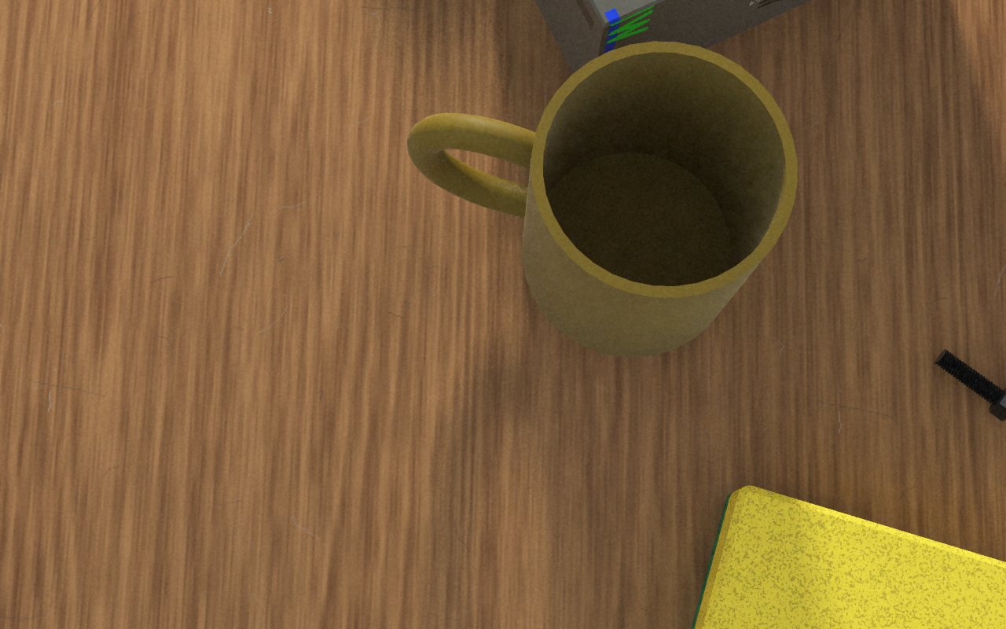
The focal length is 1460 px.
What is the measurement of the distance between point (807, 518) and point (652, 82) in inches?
5.23

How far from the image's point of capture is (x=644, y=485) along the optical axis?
448 mm

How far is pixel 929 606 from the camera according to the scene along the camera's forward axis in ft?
1.37

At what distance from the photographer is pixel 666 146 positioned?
17.84 inches

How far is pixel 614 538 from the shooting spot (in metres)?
0.45

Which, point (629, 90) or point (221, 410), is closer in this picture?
point (629, 90)

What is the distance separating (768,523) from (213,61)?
0.748 feet

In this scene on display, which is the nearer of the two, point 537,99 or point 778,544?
point 778,544

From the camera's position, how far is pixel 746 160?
414mm

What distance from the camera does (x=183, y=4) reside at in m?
0.48

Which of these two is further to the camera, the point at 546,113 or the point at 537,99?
the point at 537,99

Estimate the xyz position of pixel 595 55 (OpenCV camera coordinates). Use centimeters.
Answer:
(2.7, -7.7, 43.4)

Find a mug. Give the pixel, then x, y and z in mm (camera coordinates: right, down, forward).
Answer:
(633, 191), at (41, -39, 462)

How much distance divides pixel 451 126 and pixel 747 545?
0.15m

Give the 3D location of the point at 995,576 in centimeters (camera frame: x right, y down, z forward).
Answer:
(14.2, 7.5, 41.9)

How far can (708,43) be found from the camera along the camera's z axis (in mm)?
472

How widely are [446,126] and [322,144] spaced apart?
0.289 feet

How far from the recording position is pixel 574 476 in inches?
17.66
